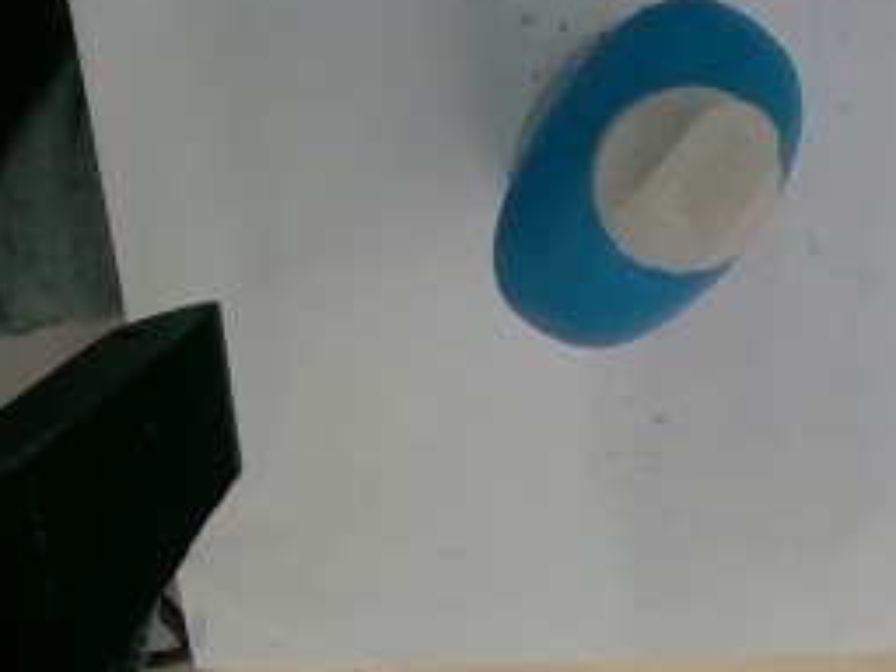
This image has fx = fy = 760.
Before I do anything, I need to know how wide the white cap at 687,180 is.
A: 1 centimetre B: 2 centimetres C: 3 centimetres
C
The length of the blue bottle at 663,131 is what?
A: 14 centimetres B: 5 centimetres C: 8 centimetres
C
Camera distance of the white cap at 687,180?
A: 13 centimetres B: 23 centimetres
A
